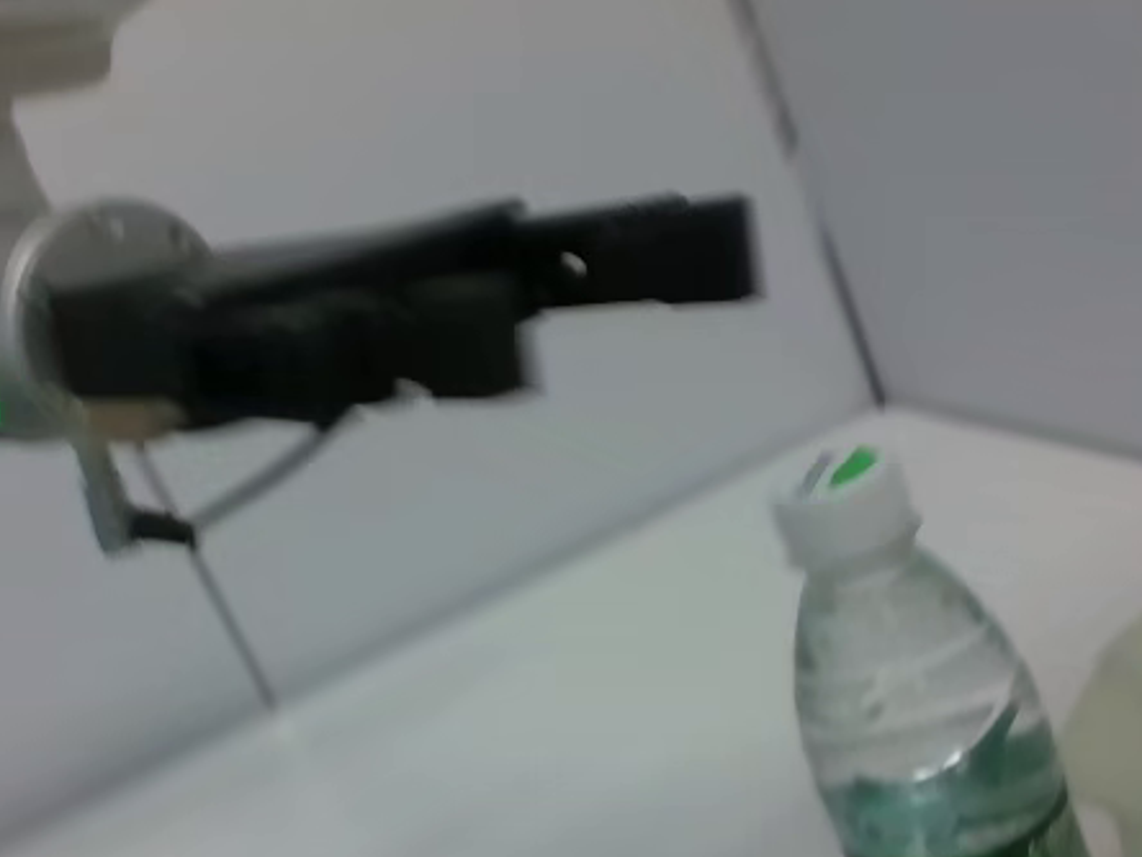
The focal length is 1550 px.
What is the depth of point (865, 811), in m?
0.388
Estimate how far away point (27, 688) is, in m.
0.837
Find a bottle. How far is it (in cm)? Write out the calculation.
Pixel: (922, 714)
Endpoints: (831, 815), (1051, 736)
Size in pixels = √((1051 − 831)² + (815 − 736)²) = 234 px
Actual size ≈ 5.7 cm
Distance = focal length × actual size / size in pixels = 1550 × 5.7 / 234 = 37.8 cm
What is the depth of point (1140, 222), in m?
0.644
